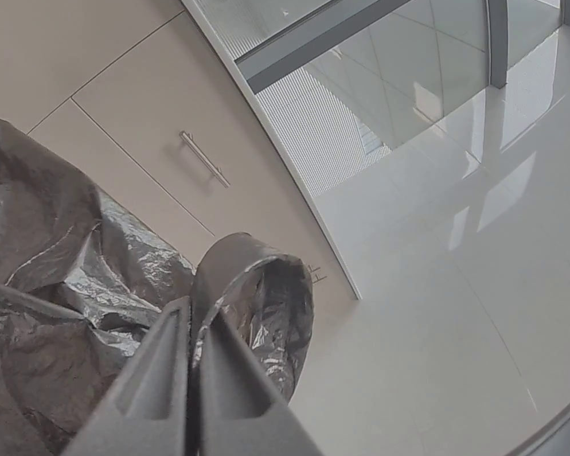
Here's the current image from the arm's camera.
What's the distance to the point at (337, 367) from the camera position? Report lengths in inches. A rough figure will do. Estimated at 47 inches.
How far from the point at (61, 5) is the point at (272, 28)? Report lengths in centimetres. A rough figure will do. Around 82 centimetres, point to point.
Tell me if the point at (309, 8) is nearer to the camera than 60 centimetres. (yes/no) no
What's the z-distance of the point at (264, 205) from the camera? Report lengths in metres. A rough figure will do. Approximately 0.66 metres.
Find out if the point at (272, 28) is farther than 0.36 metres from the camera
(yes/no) yes
